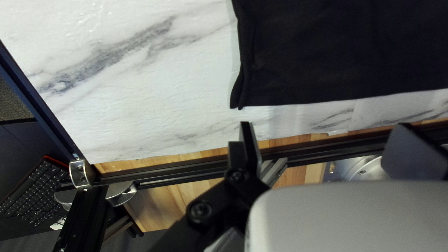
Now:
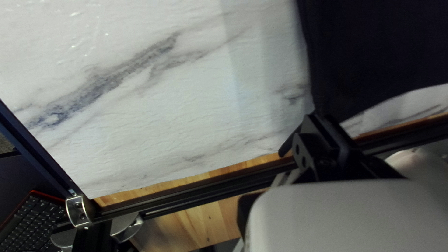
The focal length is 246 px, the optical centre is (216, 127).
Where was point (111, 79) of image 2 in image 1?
[112, 55]
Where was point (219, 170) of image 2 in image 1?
[210, 151]
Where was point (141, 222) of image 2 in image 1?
[134, 190]
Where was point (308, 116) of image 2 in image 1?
moved
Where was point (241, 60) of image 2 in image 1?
[232, 47]
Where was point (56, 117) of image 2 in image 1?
[63, 85]
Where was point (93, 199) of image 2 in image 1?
[93, 165]
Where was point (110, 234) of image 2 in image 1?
[106, 197]
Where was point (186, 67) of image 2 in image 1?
[181, 50]
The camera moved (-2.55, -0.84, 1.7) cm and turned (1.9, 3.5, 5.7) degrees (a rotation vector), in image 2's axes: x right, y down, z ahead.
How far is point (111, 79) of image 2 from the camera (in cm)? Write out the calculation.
In image 1: (112, 55)
Lens distortion: small
Without the rotation = (112, 55) rotated by (-1.9, -3.5, -5.7) degrees = (88, 73)
Disparity in x = 88 − 111 = -23 px
Pixels from centre = 88 − 216 = -128 px
Depth = (focal length × move right − pixels from centre × move ahead) ÷ disparity = (246 × (-2.55) − (-128) × 1.7) ÷ (-23) = (-627.3 − (-217.6)) ÷ (-23) = -409.7 ÷ (-23) = 17.8 cm
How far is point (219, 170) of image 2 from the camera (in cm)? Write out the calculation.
In image 1: (210, 151)
Lens distortion: small
Without the rotation = (210, 151) rotated by (-1.9, -3.5, -5.7) degrees = (198, 161)
Disparity in x = 198 − 219 = -21 px
Pixels from centre = 198 − 216 = -18 px
Depth = (focal length × move right − pixels from centre × move ahead) ÷ disparity = (246 × (-2.55) − (-18) × 1.7) ÷ (-21) = (-627.3 − (-30.6)) ÷ (-21) = -596.7 ÷ (-21) = 28.4 cm
